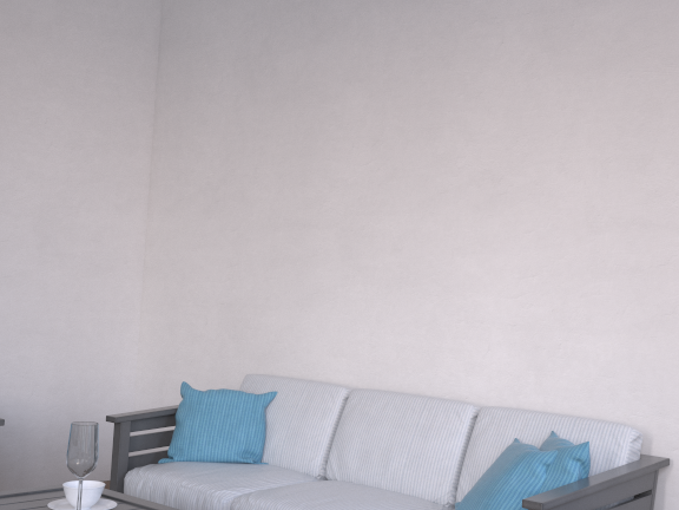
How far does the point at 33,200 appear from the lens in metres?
5.32

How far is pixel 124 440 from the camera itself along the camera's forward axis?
4.48m

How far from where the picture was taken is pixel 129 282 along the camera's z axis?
5.74m

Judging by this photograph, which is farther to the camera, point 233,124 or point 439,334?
point 233,124

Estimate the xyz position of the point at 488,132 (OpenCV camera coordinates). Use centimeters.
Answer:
(61, -50, 424)

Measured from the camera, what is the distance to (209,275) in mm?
5412

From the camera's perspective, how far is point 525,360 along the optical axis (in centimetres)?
405

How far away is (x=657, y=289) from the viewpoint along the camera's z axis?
3681mm

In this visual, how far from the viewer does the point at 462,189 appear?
4.31m

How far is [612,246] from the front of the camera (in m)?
3.81

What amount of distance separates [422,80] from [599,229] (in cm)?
111

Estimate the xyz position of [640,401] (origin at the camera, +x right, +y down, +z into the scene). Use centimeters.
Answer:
(108, 53, 370)

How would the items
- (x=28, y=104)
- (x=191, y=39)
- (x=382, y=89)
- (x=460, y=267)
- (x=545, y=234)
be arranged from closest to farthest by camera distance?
(x=545, y=234), (x=460, y=267), (x=382, y=89), (x=28, y=104), (x=191, y=39)

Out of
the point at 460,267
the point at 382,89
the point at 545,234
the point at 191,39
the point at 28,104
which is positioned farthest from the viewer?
the point at 191,39

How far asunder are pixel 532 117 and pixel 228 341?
2.02m

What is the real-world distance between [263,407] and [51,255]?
59.6 inches

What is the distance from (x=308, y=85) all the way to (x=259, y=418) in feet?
5.18

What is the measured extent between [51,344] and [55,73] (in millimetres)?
1369

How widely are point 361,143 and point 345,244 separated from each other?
1.53ft

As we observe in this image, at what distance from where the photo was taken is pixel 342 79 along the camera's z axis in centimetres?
483

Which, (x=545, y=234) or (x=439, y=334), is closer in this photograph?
(x=545, y=234)

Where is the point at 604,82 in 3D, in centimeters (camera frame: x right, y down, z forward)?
(100, -65, 388)

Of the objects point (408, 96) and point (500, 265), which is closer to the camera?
point (500, 265)
